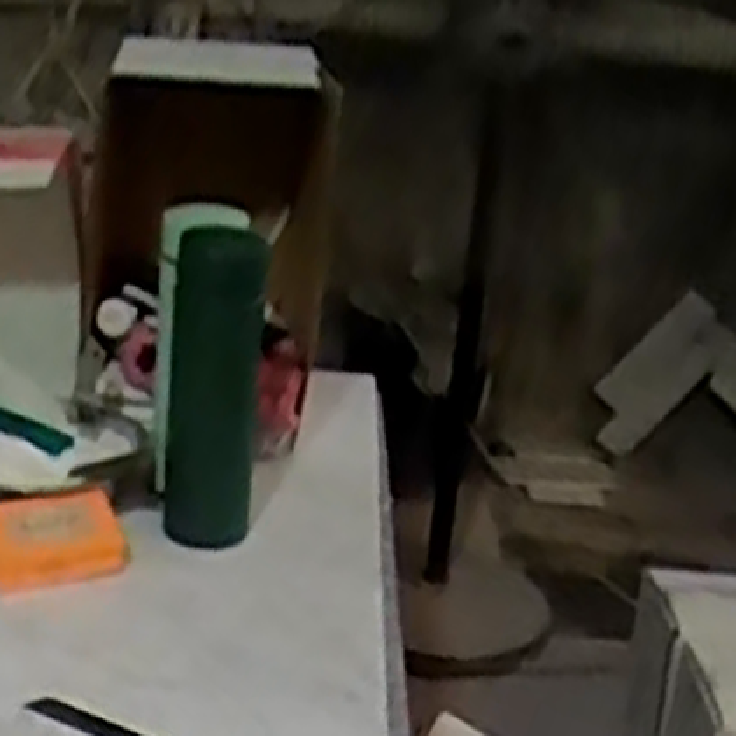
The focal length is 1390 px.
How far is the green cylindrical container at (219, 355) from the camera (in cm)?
103.1
